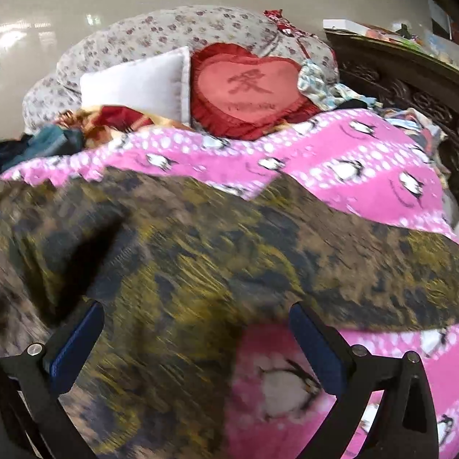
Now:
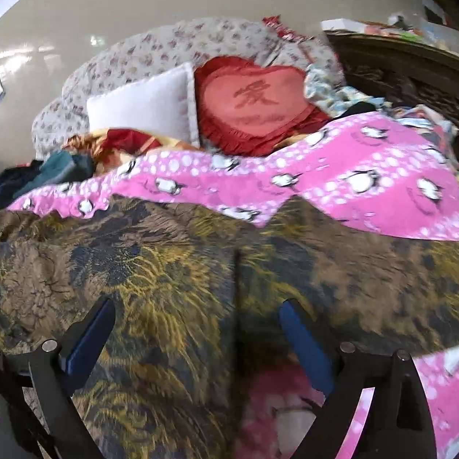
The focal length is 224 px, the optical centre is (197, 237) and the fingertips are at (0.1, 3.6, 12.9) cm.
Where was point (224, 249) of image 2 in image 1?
[215, 214]
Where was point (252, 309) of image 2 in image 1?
[240, 268]
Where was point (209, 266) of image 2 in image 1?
[200, 229]
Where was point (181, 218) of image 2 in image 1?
[173, 187]
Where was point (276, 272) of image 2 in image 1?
[264, 236]
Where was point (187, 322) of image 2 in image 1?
[179, 275]
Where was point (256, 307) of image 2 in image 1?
[244, 266]
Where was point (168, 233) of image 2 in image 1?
[161, 199]
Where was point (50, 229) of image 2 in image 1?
[42, 197]
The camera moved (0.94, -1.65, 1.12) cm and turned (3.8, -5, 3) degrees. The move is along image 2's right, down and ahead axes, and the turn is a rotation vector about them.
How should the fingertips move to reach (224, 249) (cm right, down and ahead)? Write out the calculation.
Match in image 1: (215, 214)
Lens distortion: small
Without the rotation = (215, 214) rotated by (-3.8, 5, -3) degrees = (234, 227)
Parallax in y = 227 - 249 = -22 px
Pixels from centre = 227 - 237 = -10 px
Depth = (focal length × move down - pixels from centre × move ahead) / parallax = (224 × (-1.65) - (-10) × 1.12) / (-22) = (-369.6 - (-11.2)) / (-22) = -358.4 / (-22) = 16.3 cm
Right of the camera = (x - centre x) × depth / focal length = (224 - 197) × 16.3 / 224 = 2.0 cm
Down from the camera = (y - centre y) × depth / focal length = (249 - 237) × 16.3 / 224 = 0.9 cm
From the fingertips = (right, down, depth) - fingertips = (2.0, 0.9, 16.3) - (0.1, 3.6, 12.9) = (1.9, -2.7, 3.4) cm
If I closed now, would that point be between the fingertips? no
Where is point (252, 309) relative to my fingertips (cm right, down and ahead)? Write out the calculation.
Match in image 1: (240, 268)
Lens distortion: too large to triangulate
Estimated depth ≈ 13.6 cm
Right of the camera ≈ 3.6 cm
Down from the camera ≈ 4.7 cm
From the fingertips = (right, down, depth) - fingertips = (3.6, 4.7, 13.6) - (0.1, 3.6, 12.9) = (3.5, 1.1, 0.7) cm
If I closed now, would that point be between the fingertips? maybe
